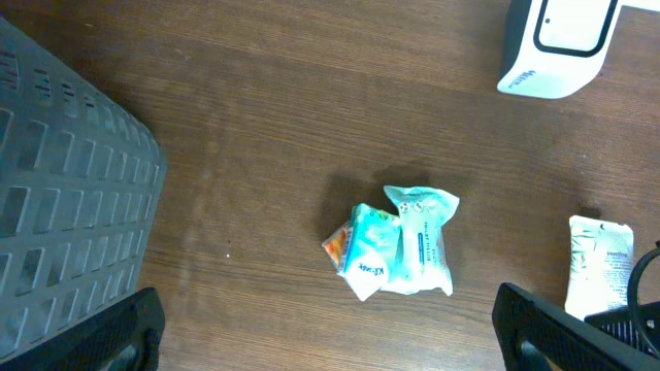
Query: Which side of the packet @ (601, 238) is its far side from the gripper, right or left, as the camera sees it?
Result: right
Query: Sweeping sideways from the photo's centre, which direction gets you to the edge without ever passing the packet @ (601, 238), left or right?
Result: left
